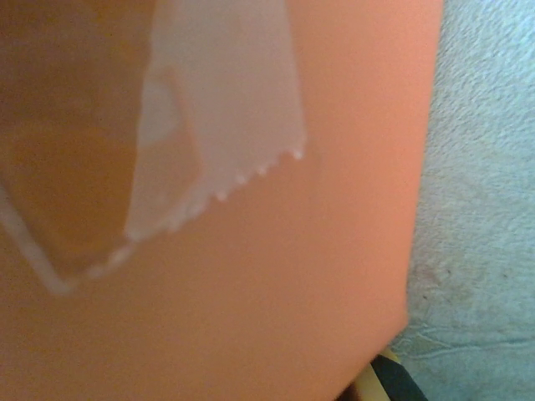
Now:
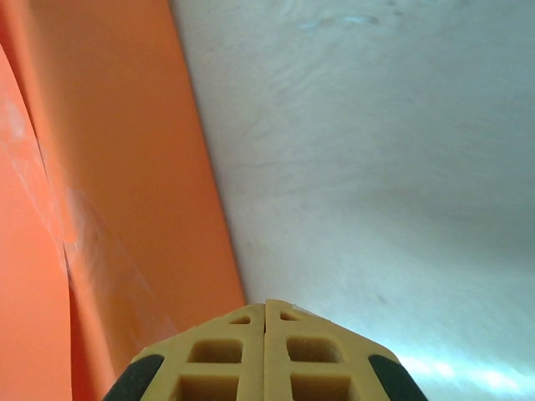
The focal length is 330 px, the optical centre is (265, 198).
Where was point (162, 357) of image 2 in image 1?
on the gripper
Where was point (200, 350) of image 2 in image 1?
on the gripper
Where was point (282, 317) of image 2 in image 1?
on the gripper
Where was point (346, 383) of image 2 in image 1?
on the gripper
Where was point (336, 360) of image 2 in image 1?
on the gripper
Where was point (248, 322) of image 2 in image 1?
on the gripper
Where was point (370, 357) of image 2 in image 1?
on the gripper
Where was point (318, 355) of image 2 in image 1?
on the gripper
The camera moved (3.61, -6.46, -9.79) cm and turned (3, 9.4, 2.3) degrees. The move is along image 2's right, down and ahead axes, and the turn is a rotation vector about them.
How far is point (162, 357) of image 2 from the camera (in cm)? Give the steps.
Match in image 1: it moves with the camera, so can't triangulate
Estimated depth: about 6.3 cm
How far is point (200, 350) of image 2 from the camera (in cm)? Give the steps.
Match in image 1: it moves with the camera, so can't triangulate
Estimated depth: about 7.1 cm
